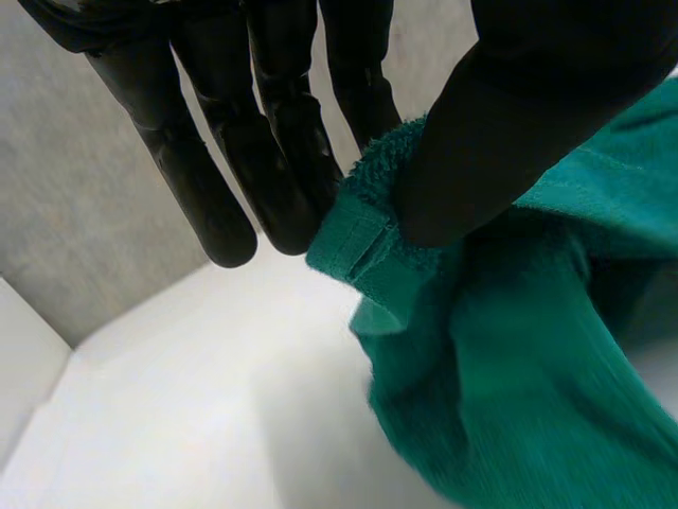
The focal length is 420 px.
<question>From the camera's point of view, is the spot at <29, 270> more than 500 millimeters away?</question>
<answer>yes</answer>
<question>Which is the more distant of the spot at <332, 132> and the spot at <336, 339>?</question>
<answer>Out of the spot at <332, 132> and the spot at <336, 339>, the one further from the camera is the spot at <332, 132>.</answer>
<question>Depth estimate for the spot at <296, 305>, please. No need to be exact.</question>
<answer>Relative to the camera, the spot at <296, 305> sits at a depth of 410 millimeters.</answer>
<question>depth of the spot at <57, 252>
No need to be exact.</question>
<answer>From the lens, the spot at <57, 252> is about 610 millimeters away.</answer>
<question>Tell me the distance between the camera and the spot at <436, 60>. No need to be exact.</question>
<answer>In this image, the depth of the spot at <436, 60> is roughly 714 millimeters.</answer>
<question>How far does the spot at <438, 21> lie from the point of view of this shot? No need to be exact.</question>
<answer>The spot at <438, 21> sits 694 millimeters from the camera.</answer>
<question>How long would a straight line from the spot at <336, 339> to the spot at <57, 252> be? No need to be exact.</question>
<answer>The distance separating the spot at <336, 339> and the spot at <57, 252> is roughly 502 millimeters.</answer>
